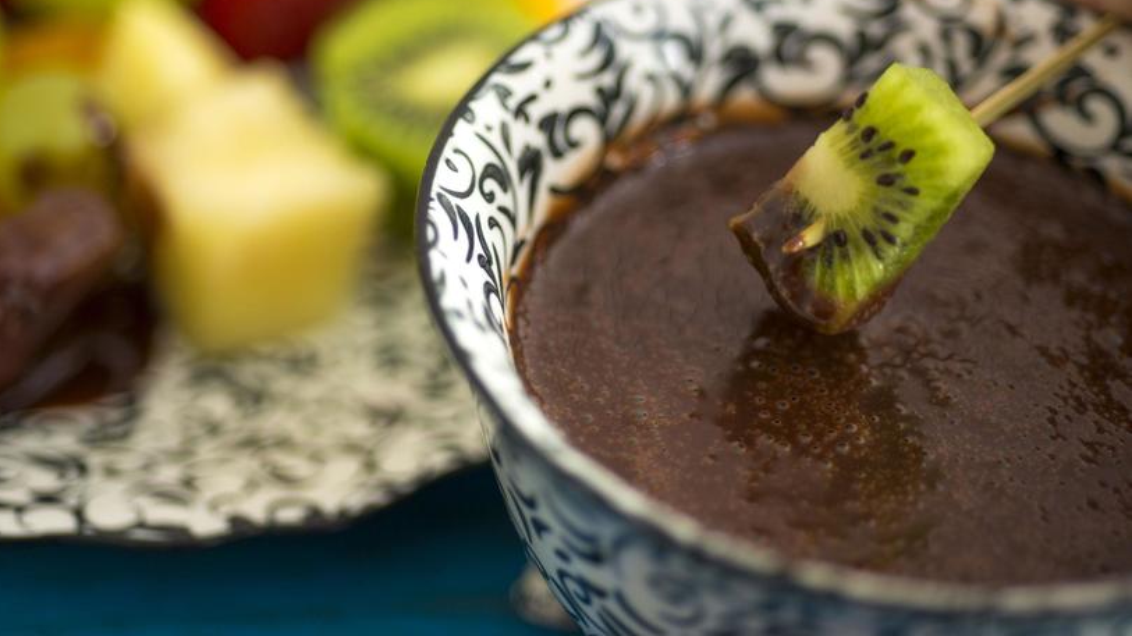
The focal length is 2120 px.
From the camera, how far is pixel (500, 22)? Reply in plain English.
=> Roughly 0.322 metres.
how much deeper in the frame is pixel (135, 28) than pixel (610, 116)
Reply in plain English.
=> It's 0.063 metres farther away.
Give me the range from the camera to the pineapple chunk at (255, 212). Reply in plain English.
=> Roughly 0.282 metres.
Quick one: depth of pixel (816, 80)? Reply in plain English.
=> Somewhere near 0.245 metres.
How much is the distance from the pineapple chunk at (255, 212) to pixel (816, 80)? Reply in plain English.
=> Looks like 0.080 metres.
